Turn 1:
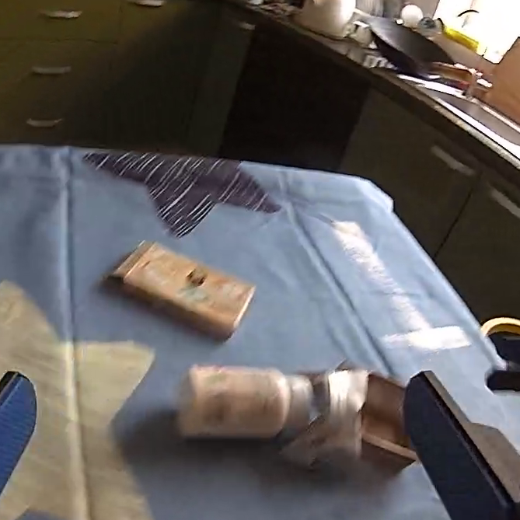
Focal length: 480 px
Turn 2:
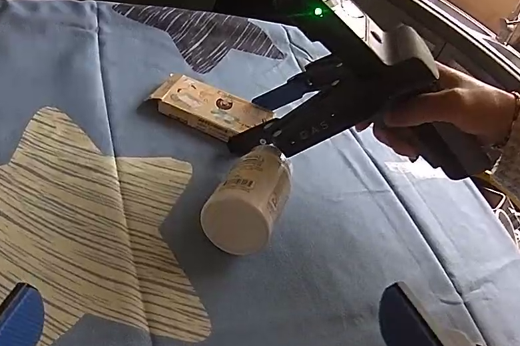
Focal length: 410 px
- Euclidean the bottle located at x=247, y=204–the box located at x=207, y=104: 16 cm
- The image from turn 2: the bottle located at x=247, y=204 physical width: 4 cm
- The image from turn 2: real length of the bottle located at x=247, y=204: 8 cm
